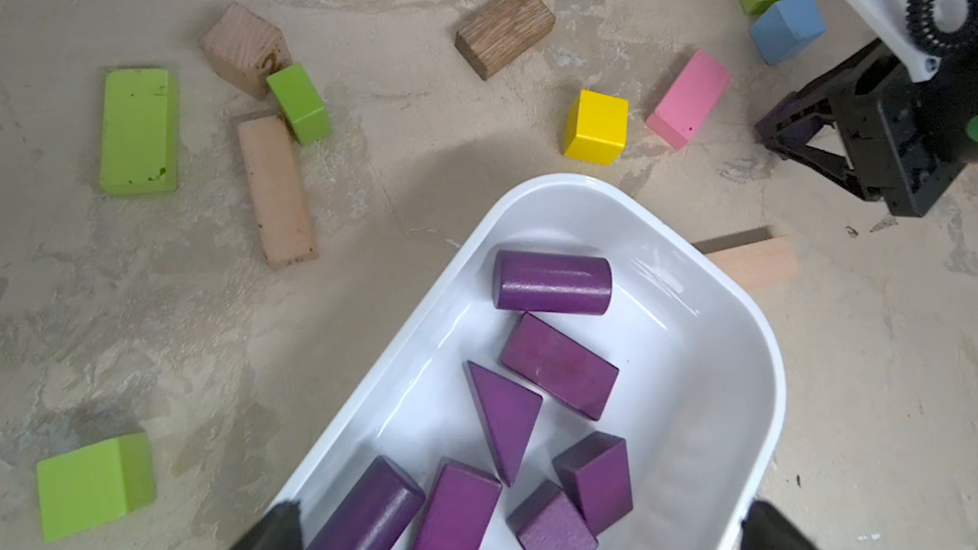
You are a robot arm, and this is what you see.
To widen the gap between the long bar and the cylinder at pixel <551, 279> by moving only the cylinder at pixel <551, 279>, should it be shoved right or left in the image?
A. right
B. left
A
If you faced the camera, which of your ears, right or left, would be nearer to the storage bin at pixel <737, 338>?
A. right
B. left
B
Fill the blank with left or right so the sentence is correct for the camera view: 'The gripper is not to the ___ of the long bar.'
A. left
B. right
A
